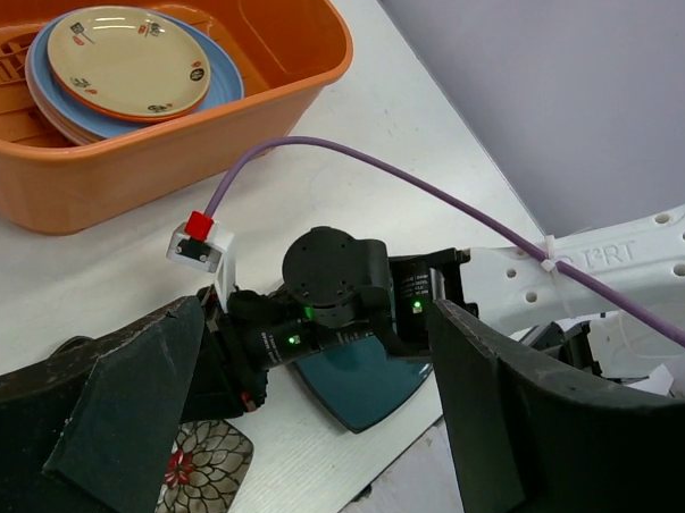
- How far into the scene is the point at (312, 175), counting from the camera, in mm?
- Depth: 597 mm.
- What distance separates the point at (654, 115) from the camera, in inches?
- Close to 26.2 in.
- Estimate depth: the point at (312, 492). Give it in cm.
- That's 43.2 cm.
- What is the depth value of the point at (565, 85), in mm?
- The point at (565, 85) sits about 733 mm away.
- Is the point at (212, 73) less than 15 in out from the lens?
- no
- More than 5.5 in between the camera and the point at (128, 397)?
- no
